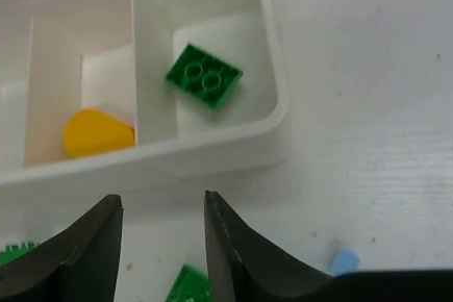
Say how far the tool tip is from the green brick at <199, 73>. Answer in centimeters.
Approximately 15.7 centimeters

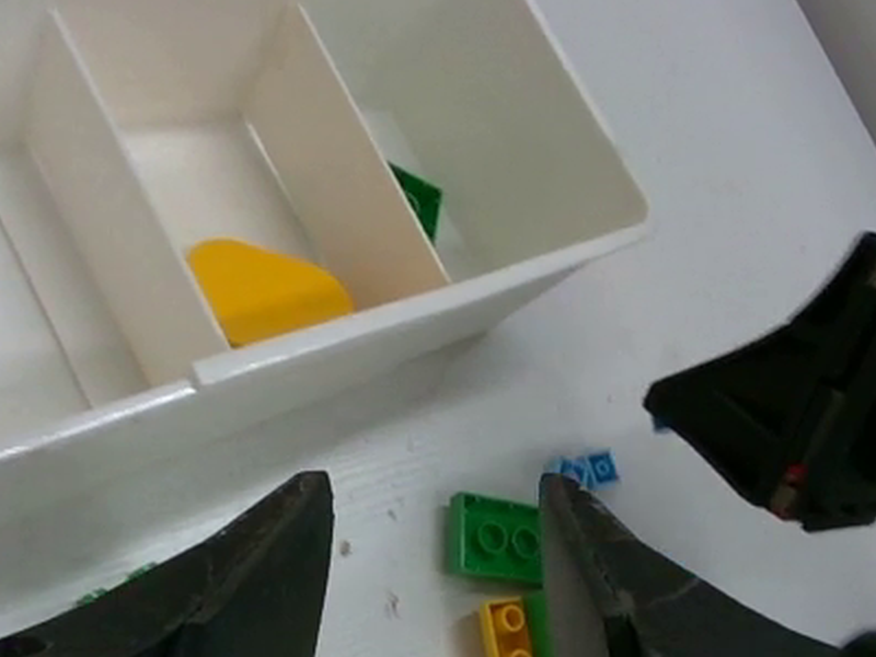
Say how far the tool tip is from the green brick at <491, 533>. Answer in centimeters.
Approximately 19.2 centimeters

